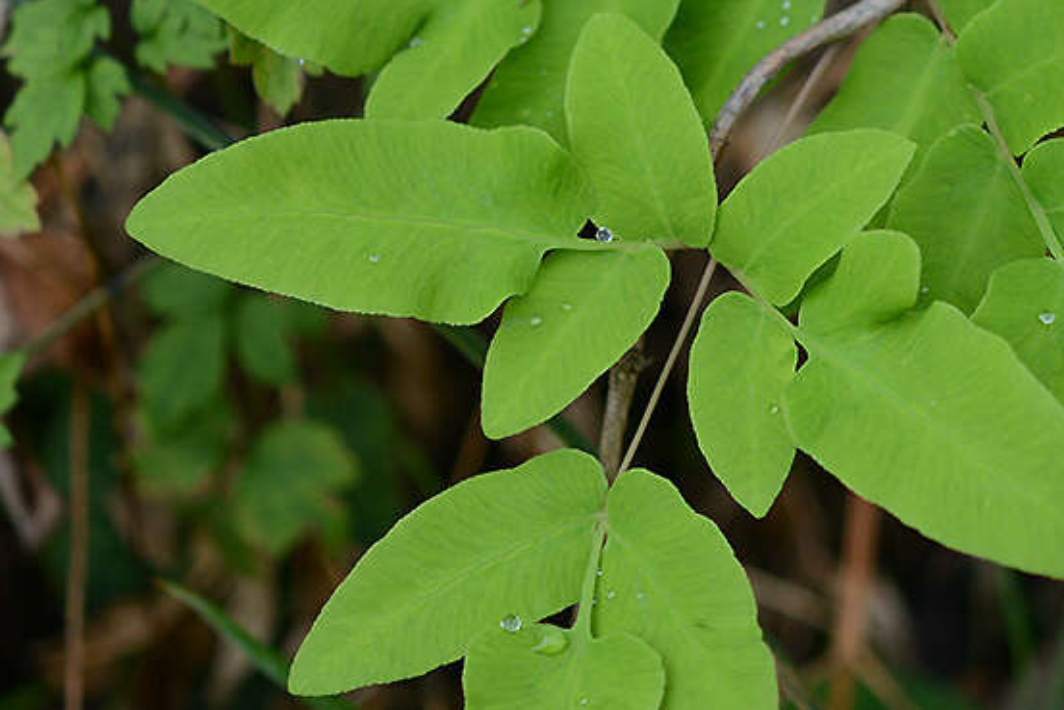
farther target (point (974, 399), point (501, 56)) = point (501, 56)
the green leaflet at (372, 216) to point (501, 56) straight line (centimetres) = 3.4
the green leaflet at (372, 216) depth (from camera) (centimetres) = 30.7
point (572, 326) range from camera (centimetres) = 31.1
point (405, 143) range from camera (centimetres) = 31.2
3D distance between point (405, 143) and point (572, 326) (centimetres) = 3.4
